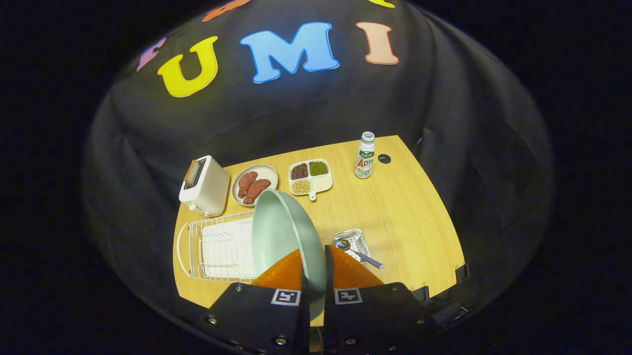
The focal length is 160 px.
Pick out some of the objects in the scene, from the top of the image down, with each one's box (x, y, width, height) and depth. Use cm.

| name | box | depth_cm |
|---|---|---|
| white bottle | [354, 132, 21, 46] | 52.6 |
| white toaster | [179, 155, 51, 62] | 44.4 |
| white divided plate | [288, 159, 45, 42] | 56.5 |
| bread slice | [184, 160, 16, 27] | 43.3 |
| white divided plate | [231, 164, 47, 43] | 62.9 |
| brown sausage | [238, 171, 20, 27] | 59.1 |
| brown sausage | [243, 179, 28, 26] | 57.6 |
| white wire dish rack | [176, 211, 83, 72] | 44.0 |
| small metal tray | [333, 229, 37, 34] | 39.9 |

